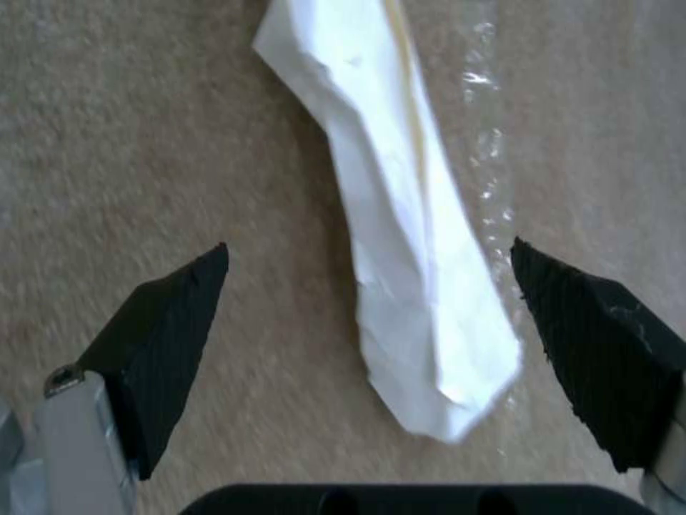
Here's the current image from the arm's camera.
Prompt: What's the distance from my viewpoint to pixel (31, 121)? Tell me briefly.
Response: The camera is 133 millimetres from pixel (31, 121).

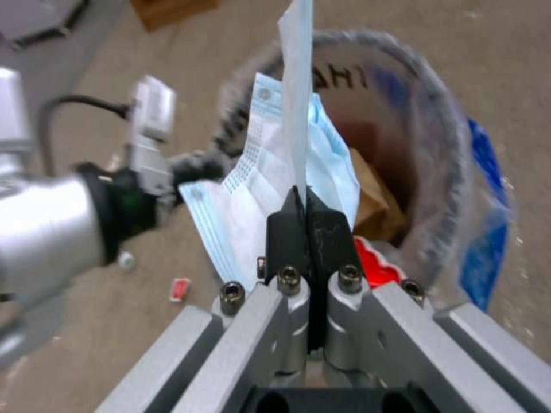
Prompt: What's the distance from my viewpoint to pixel (469, 52)? Tell me briefly.
Response: The camera is 740 millimetres from pixel (469, 52).

